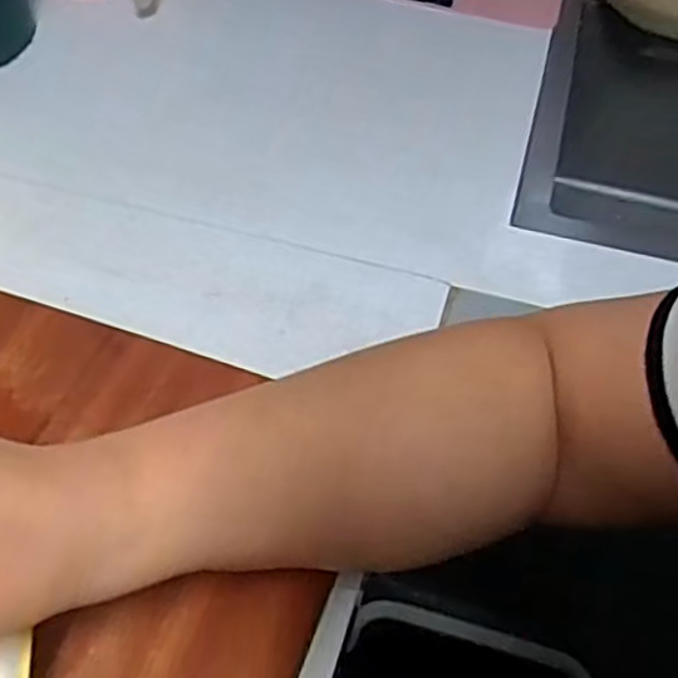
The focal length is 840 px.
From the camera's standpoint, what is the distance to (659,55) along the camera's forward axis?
82.5cm

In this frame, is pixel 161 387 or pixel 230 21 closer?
pixel 161 387

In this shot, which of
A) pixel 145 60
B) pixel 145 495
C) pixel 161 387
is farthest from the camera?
pixel 145 60

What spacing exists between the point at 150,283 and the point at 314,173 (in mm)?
153

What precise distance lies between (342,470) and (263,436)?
32mm

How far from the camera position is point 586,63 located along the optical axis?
82.8 centimetres

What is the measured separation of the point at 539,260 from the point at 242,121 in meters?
0.25

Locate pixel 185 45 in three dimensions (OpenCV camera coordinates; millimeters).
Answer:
(-131, -249, 700)

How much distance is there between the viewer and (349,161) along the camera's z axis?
1.968 ft

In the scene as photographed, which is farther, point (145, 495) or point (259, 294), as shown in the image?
point (259, 294)

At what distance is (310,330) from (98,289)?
0.424 feet

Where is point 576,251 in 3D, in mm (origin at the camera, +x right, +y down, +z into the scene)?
(155, -57, 546)

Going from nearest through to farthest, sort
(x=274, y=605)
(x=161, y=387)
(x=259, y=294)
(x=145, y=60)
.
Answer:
(x=274, y=605) < (x=161, y=387) < (x=259, y=294) < (x=145, y=60)

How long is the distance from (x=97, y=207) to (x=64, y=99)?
0.15 meters

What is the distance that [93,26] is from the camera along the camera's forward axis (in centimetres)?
72.0

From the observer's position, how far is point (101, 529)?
258 millimetres

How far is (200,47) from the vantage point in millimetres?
703

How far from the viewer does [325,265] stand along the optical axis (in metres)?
0.52

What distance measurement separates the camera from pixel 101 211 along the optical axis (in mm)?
540

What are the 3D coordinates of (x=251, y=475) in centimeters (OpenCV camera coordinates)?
(-2.9, 4.6, 28.9)

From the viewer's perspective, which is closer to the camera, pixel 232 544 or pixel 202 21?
pixel 232 544

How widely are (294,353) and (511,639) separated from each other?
573 millimetres

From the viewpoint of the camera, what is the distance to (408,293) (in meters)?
0.51
